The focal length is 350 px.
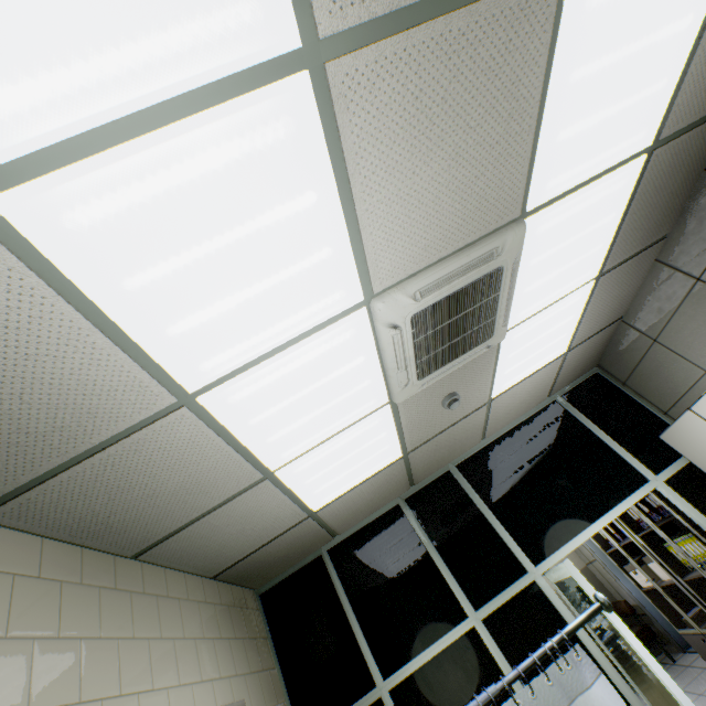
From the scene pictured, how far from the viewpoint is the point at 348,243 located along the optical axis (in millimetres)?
1521

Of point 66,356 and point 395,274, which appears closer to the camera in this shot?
point 66,356

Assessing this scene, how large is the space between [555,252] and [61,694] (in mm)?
3431

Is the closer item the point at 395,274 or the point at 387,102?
the point at 387,102

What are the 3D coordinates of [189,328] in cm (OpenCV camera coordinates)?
(-66, -10, 142)

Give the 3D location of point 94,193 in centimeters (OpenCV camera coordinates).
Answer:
(-74, -45, 100)

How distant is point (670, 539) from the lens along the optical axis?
3980 millimetres

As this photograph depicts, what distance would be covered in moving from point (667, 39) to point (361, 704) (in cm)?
489

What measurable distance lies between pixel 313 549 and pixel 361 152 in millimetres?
3812

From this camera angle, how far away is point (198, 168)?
1.09 metres

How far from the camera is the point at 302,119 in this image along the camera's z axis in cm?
114

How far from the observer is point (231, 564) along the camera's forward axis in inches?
119

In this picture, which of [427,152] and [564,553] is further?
[564,553]

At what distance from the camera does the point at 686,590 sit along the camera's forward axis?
13.7 ft

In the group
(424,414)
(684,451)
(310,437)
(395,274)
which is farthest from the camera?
(684,451)

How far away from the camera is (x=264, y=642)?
3328 mm

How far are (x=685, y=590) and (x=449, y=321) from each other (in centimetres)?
493

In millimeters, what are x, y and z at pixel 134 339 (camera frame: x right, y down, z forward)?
(-828, -52, 1335)

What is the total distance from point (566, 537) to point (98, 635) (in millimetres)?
3806

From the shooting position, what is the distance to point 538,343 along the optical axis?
3178mm

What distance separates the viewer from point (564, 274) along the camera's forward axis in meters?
2.60

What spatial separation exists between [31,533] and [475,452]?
153 inches

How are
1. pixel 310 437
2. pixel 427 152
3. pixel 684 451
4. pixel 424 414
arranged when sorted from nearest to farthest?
pixel 427 152, pixel 310 437, pixel 424 414, pixel 684 451
